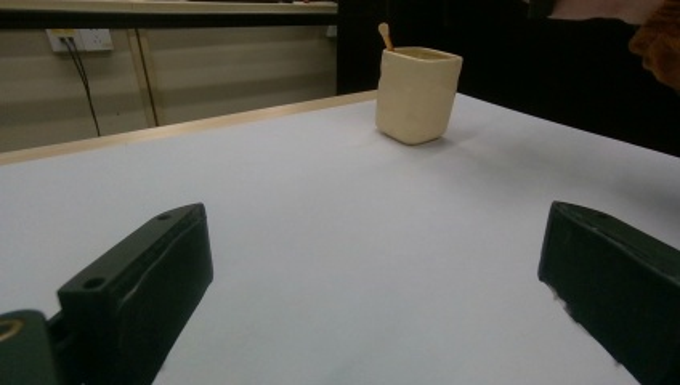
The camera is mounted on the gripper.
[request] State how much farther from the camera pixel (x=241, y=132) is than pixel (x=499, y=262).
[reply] approximately 7.4 inches
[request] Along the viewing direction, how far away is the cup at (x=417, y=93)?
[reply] approximately 16.6 inches
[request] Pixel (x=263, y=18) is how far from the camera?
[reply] approximately 46.8 inches
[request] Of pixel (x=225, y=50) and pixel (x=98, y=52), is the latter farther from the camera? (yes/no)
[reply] no
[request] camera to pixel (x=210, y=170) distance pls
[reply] approximately 14.6 inches
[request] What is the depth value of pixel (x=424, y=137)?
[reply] approximately 18.1 inches
